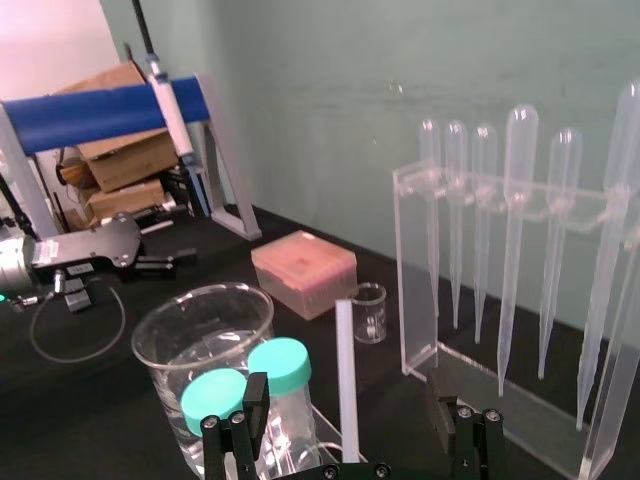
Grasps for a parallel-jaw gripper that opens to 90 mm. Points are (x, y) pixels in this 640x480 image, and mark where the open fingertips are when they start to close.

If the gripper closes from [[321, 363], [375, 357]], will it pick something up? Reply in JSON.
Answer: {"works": true}

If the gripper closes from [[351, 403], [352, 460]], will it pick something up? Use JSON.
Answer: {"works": false, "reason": "finger_hits_object"}

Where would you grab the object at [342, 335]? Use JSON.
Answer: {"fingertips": [[320, 439], [382, 420]]}

